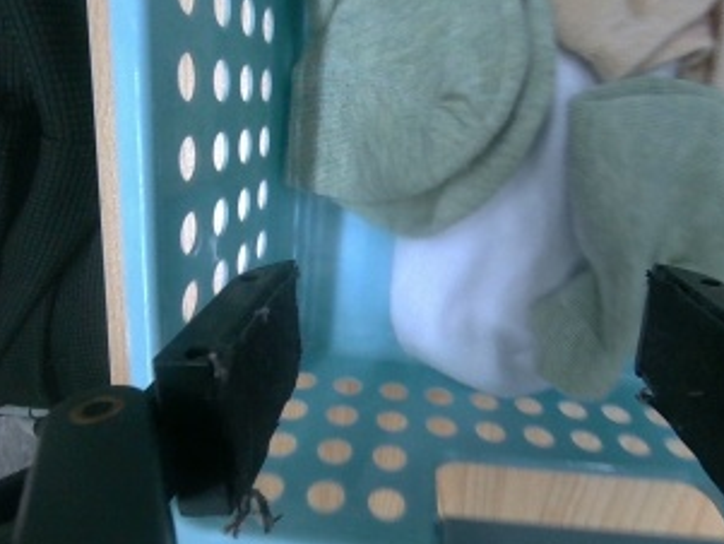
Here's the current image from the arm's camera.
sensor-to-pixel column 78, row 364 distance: 258 mm
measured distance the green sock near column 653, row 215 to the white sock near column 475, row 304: 55 mm
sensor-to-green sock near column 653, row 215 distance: 128 mm
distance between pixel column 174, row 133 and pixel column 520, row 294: 103 mm
